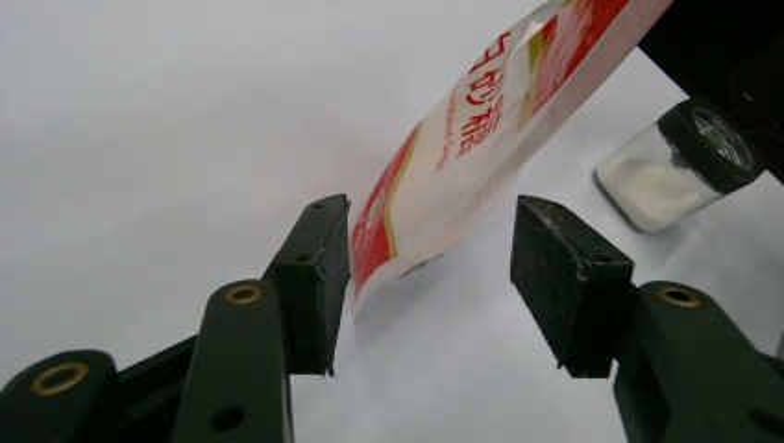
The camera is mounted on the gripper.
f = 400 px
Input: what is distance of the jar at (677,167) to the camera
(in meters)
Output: The estimated depth of the jar at (677,167) from the camera is 0.289 meters.
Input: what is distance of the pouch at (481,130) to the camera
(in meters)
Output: The estimated depth of the pouch at (481,130) from the camera is 0.144 meters.
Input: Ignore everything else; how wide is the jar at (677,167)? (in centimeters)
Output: The width across the jar at (677,167) works out to 6.8 centimeters.
